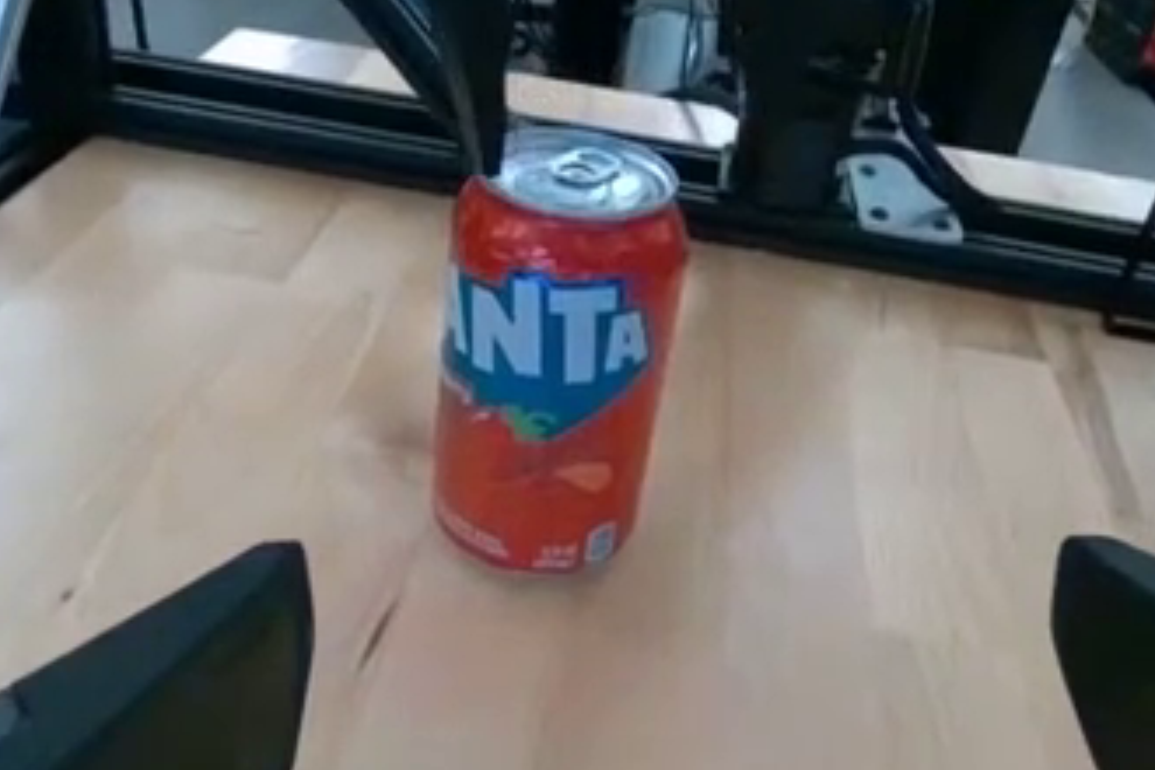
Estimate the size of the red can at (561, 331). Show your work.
Actual size ≈ 12.6 cm
Edges: (540, 568), (580, 132)
Size in pixels = √((580 - 540)² + (568 - 132)²) = 438 px
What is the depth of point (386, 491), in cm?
37.0
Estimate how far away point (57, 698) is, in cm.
7.4
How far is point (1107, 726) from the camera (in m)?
0.098
